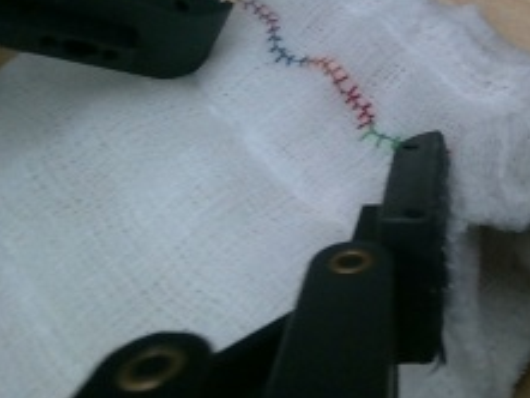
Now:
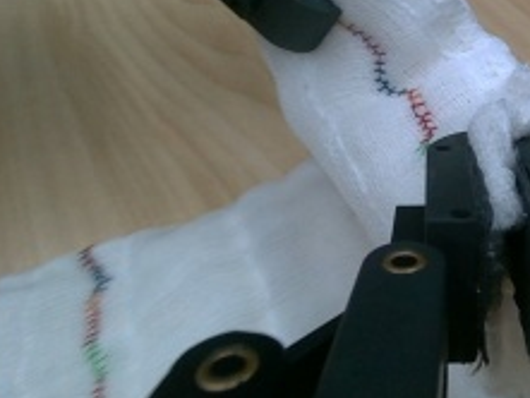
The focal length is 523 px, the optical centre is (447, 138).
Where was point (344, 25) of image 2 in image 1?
moved
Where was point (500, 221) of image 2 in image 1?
moved
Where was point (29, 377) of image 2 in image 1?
out of view
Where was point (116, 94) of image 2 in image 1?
out of view
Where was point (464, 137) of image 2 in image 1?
moved
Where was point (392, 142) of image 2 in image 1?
moved
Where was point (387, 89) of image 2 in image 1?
moved
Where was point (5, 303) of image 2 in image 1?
out of view
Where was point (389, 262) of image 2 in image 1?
on the gripper
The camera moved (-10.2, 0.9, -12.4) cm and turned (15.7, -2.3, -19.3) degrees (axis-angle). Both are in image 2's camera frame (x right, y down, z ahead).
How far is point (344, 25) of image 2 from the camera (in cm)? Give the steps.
Match in image 1: it moved, so can't triangulate
Depth ~ 13.7 cm
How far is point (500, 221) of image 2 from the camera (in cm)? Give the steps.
Match in image 1: it moved, so can't triangulate
Depth ~ 9.0 cm
